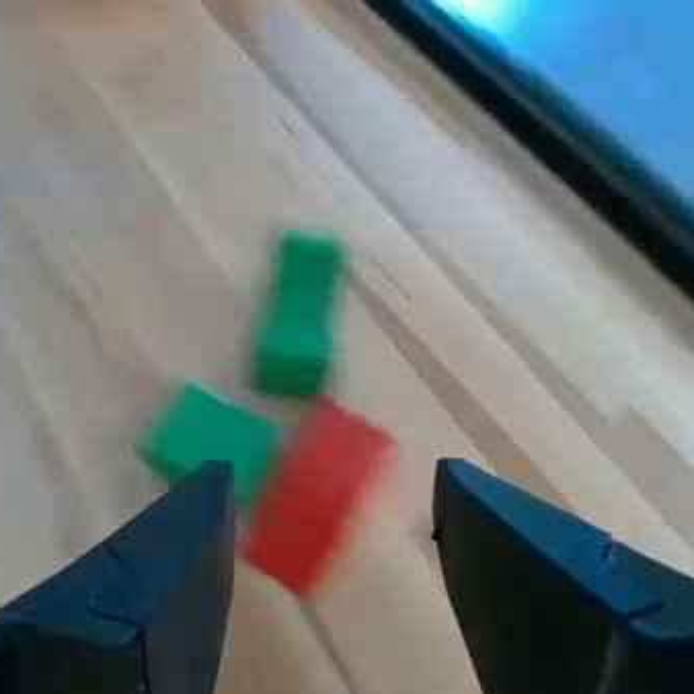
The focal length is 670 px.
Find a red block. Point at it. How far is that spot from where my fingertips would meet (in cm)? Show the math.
Where the fingertips would meet: at (344, 487), depth ≈ 10.9 cm
Red block: at (317, 493), depth ≈ 21.9 cm
Forward = object depth - fingertip depth = 21.9 - 10.9 = 11.0 cm
Right of the fingertips ≈ 0.2 cm
Down from the fingertips ≈ 2.1 cm
Total distance = sqrt(forward^2 + right^2 + down^2) = sqrt(11.0^2 + 0.2^2 + 2.1^2) = 11.2 cm
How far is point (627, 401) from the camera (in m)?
0.27
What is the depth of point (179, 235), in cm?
29.4
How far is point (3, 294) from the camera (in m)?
0.27
